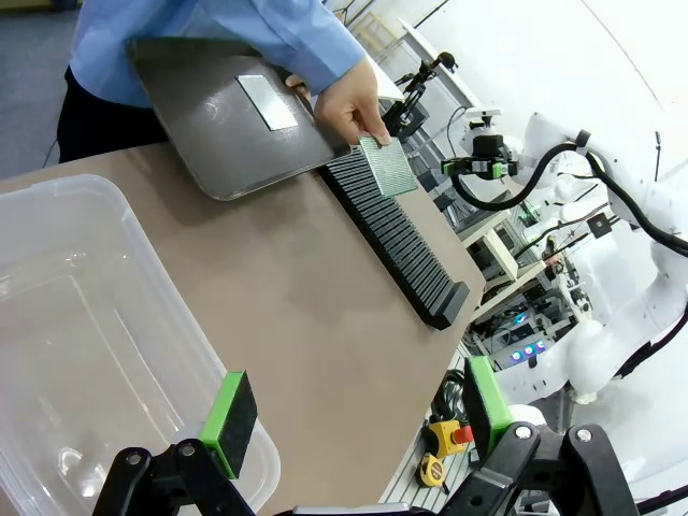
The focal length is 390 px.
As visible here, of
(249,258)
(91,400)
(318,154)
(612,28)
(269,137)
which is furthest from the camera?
(612,28)

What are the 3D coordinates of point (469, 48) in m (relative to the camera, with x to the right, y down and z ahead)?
(1.261, -2.160, 3.373)

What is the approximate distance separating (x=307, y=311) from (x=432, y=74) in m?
2.09

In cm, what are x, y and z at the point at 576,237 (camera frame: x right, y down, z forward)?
(171.4, -19.7, 251.6)

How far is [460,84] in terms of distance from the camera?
3059mm

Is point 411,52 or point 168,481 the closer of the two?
point 168,481

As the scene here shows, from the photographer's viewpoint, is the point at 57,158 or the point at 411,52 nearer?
the point at 57,158

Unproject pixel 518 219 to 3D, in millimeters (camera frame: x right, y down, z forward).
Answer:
(1216, -306, 2519)

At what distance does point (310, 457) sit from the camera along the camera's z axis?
43.7 centimetres

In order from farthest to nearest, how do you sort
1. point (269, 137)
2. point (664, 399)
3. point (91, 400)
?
point (664, 399) → point (269, 137) → point (91, 400)

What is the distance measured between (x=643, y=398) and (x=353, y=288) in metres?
3.35

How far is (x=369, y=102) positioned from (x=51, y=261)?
44.8 centimetres

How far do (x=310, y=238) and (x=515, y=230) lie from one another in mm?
2046

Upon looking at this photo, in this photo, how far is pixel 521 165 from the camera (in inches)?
28.12

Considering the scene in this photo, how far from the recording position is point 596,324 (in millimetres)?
833

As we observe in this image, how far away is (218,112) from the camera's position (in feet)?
1.76

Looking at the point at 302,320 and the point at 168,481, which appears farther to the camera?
the point at 302,320

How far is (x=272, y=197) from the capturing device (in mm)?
636

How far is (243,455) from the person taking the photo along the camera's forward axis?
0.375 ft

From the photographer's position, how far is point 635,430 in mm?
2320

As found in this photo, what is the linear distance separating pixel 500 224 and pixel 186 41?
7.119 feet

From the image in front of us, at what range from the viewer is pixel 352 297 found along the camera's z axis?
0.65m

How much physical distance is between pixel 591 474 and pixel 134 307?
39.1 centimetres
